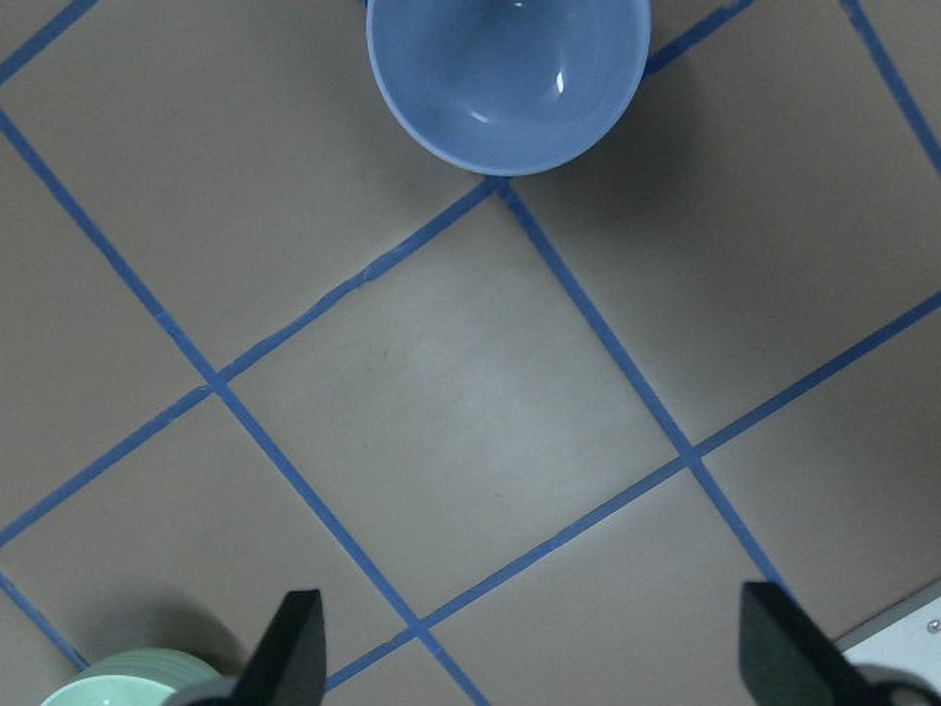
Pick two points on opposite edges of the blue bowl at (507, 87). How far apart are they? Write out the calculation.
True size ≈ 13.8 cm
Opposite edges: (380, 87), (635, 87)
Size in the image = 635 - 380 = 255 px
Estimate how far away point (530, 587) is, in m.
0.508
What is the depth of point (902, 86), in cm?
43.1
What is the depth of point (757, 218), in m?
0.450
